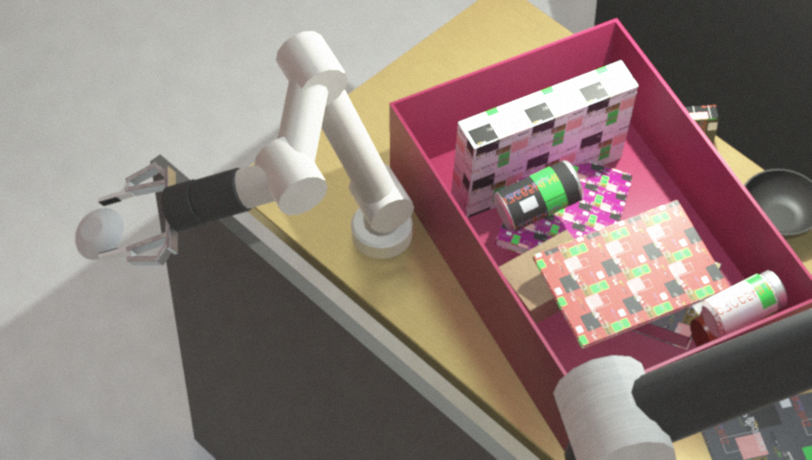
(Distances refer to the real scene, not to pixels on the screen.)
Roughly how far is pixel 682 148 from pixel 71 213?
54.69 inches

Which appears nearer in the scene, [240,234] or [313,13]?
[240,234]

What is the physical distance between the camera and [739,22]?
11.605 ft

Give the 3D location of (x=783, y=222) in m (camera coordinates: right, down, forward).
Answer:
(0.590, -0.011, 3.169)

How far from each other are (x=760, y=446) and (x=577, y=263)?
371mm

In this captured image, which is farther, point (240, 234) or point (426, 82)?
point (426, 82)

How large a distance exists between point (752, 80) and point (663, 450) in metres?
1.49

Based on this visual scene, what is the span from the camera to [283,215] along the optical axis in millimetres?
3184

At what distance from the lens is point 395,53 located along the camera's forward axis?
167.70 inches

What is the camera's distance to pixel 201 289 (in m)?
3.21

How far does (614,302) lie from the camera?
9.607ft

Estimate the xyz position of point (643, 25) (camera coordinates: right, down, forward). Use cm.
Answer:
(44.0, -37.8, 375.4)

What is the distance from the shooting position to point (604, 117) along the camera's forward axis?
10.233 ft

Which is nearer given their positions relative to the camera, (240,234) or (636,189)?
(240,234)

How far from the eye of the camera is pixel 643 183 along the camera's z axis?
321.8cm

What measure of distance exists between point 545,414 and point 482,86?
54.8 centimetres

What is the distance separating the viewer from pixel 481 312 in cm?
305.2
